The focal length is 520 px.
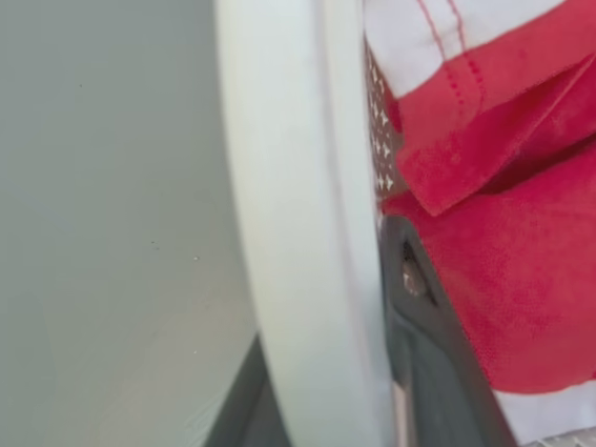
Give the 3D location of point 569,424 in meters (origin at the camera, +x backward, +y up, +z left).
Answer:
(-0.140, -0.057, -0.077)

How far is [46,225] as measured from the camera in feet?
0.714

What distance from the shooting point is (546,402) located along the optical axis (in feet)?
0.443

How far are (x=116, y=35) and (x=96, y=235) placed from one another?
8.2cm

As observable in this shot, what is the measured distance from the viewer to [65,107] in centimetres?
21.6

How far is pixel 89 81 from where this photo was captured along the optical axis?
0.215m

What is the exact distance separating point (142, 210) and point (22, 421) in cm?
9.9

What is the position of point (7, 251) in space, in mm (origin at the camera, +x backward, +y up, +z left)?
(-218, -11, 118)

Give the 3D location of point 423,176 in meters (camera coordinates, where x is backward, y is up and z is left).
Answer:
(-0.103, 0.010, -0.025)

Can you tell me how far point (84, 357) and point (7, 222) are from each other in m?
0.063

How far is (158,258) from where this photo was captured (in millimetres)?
214

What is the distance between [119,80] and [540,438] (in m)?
0.200

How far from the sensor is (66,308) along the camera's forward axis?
217 millimetres

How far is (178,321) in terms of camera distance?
0.212 m

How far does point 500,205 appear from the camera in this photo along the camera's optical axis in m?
0.114

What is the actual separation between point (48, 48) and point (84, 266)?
91 mm

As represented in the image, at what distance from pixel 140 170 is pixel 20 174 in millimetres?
49

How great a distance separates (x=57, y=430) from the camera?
0.217 m
